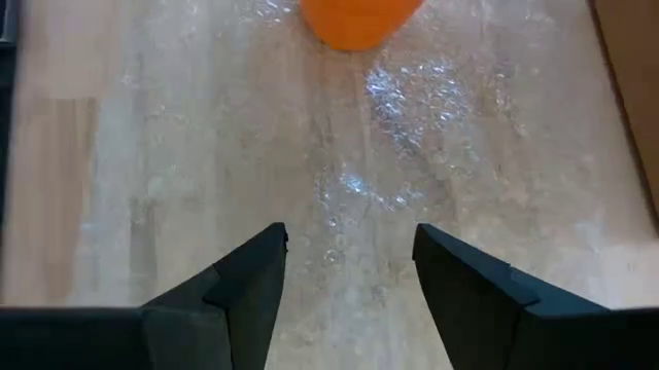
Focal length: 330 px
Prompt: From this vantage point, how far off is the point at (249, 328), in cm? Answer in JSON.
Response: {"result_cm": 6.9}

Prompt: The point at (469, 142) — depth, in cm? Answer in JSON.
Response: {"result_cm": 21.0}

Prompt: the point at (37, 121) or the point at (612, 25) nearer to camera
Answer in JSON.
Response: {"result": "point at (37, 121)"}

Prompt: Tell me the distance from the viewpoint to the point at (226, 19). Report lengths in cm. Answer in JSON.
Response: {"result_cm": 20.4}

Prompt: Please tell me the depth of the point at (439, 210) as seen from the camera. Report lengths in cm. Answer in JSON.
Response: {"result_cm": 20.3}

Prompt: how far is it the point at (544, 262) to the point at (249, 328)
Report lengths in cm. Answer in JSON.
Response: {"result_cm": 20.4}

Prompt: If you measured straight from the point at (469, 142) to the point at (226, 19) with a ruler, what would you get, in cm? Answer in JSON.
Response: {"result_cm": 16.9}

Prompt: At what distance from the camera does the point at (544, 262) appear, in cm? Answer in JSON.
Response: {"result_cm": 20.6}

